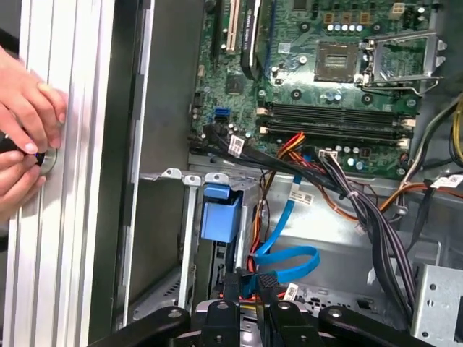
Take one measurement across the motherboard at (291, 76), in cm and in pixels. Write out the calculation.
Physical size ≈ 24.3 cm
Edge pixels: (198, 66), (425, 91)
Size in pixels = √((425 - 198)² + (91 - 66)²) = 228 px
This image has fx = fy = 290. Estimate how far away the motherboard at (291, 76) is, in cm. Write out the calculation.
Distance from the camera = focal length · physical size / size in pixels = 290 · 24.3 / 228 = 30.9 cm
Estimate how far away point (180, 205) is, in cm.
35.5
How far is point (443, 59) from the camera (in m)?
0.263
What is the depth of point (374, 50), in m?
0.298
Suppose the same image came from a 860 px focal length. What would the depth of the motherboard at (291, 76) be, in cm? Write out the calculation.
Distance from the camera = focal length · physical size / size in pixels = 860 · 24.3 / 228 = 91.7 cm
